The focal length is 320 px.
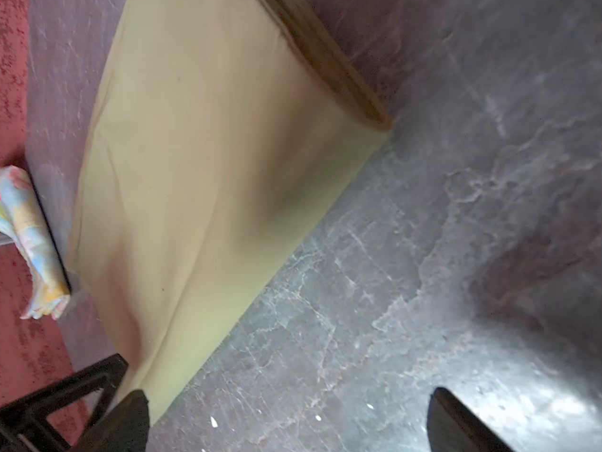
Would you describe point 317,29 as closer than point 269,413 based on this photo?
Yes

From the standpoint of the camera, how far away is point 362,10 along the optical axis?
0.12 metres

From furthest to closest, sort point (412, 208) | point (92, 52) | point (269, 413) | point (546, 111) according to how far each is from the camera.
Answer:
point (92, 52)
point (269, 413)
point (412, 208)
point (546, 111)

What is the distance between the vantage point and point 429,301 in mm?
122

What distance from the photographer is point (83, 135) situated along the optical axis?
319mm

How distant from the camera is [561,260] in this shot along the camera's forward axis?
95 mm

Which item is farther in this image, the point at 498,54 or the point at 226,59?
the point at 226,59

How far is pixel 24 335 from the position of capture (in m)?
0.64

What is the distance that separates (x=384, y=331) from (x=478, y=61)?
0.317ft

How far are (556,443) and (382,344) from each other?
5.9 cm

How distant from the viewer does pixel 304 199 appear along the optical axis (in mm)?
134

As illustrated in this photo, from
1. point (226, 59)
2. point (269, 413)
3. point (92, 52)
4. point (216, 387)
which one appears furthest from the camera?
point (92, 52)

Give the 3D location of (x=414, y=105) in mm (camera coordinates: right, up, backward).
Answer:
(38, 38, -111)

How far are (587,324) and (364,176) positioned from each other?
0.08 m

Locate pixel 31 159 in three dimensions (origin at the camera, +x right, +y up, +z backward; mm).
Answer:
(-440, 101, -496)

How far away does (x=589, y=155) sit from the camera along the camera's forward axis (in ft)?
0.28

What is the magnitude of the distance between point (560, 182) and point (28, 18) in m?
0.53

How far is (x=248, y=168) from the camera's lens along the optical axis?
0.468 feet

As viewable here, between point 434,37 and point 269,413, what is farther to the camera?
point 269,413

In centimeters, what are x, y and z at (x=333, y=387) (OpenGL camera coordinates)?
(1.6, -7.6, -16.2)

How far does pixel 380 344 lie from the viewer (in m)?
0.14

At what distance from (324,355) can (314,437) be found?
0.173 feet

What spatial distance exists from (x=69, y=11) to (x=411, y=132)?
33.9 cm
